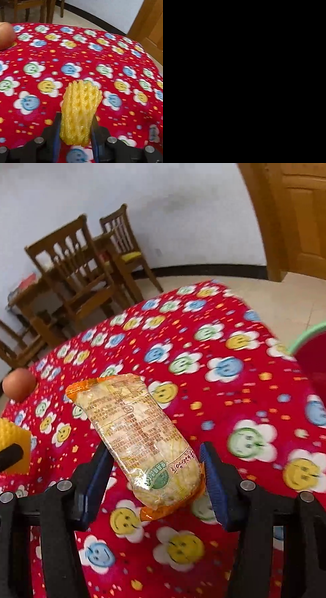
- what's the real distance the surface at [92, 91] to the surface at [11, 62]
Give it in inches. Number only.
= 7.3
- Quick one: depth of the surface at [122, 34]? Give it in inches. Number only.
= 62.7
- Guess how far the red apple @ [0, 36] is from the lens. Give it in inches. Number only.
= 8.0
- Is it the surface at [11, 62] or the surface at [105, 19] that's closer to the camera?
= surface at [11, 62]
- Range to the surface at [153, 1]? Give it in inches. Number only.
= 45.7
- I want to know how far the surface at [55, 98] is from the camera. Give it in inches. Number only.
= 7.5
